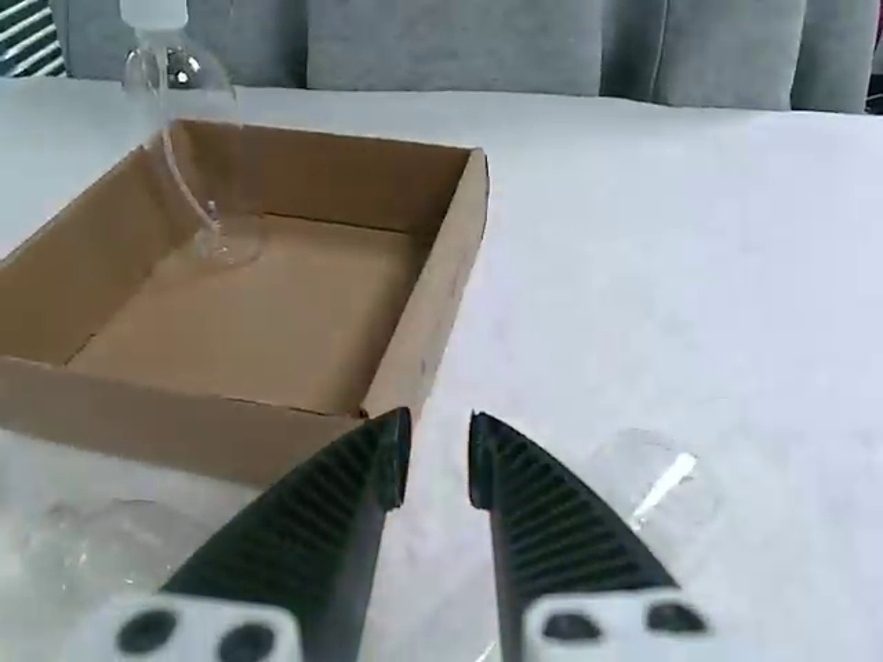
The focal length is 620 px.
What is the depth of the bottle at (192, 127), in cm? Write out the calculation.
True size ≈ 3.9 cm
Edge pixels: (154, 142), (237, 110)
Size in the image = √((237 − 154)² + (142 − 110)²) = 89 px
Distance = focal length × true size / size in the image = 620 × 3.9 / 89 = 27.2 cm
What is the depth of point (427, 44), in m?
0.41
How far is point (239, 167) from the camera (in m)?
0.31
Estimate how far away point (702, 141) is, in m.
0.39
